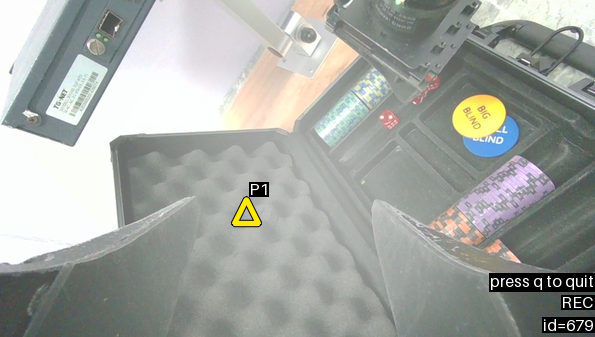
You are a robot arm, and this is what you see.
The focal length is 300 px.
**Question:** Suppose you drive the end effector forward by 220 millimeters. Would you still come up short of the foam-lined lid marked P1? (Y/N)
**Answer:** N

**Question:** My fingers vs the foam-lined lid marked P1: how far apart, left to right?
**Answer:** The side offset from the fingertips to the foam-lined lid marked P1 works out to 48 millimeters left.

